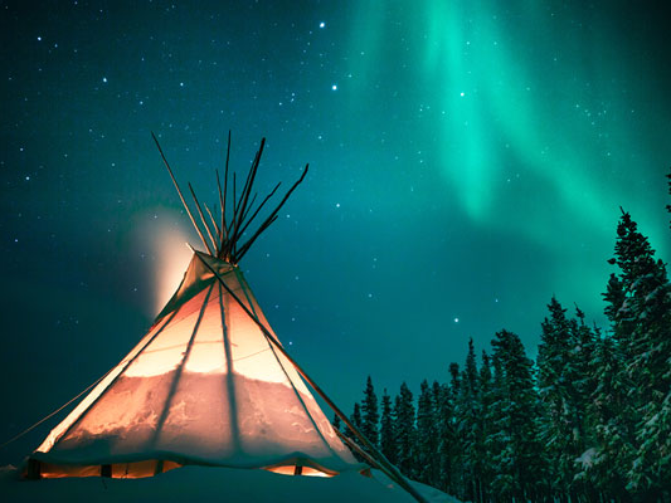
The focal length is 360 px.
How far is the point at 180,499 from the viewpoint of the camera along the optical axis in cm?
269

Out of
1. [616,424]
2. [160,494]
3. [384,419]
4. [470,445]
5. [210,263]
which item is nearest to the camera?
[160,494]

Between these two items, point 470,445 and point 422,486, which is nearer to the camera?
point 422,486

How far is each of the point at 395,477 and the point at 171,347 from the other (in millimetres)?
3331

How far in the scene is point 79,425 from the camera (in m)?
3.71

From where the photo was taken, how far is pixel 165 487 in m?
2.84

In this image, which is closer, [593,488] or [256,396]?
[256,396]

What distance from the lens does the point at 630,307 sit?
13746mm

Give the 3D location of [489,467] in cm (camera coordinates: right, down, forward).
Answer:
(968, 1374, 2304)

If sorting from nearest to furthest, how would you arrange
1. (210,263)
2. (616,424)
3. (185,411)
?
(185,411) → (210,263) → (616,424)

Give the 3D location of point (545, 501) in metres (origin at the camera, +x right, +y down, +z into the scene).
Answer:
(13.01, 15.58, 22.69)

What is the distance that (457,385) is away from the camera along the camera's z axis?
29.9 meters

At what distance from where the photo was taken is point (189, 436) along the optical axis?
3612mm

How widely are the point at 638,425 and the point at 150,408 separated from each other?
1659cm

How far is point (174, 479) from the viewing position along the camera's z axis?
2975 millimetres

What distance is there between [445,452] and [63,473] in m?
32.2

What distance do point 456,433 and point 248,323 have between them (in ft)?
90.5

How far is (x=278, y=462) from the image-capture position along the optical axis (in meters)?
3.53

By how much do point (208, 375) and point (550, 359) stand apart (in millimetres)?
20965

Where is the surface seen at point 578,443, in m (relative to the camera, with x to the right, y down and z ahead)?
(12.04, 9.59, 18.22)

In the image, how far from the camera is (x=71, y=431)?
11.9 feet

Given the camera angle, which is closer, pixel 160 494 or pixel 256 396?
pixel 160 494

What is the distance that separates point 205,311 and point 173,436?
2125 mm
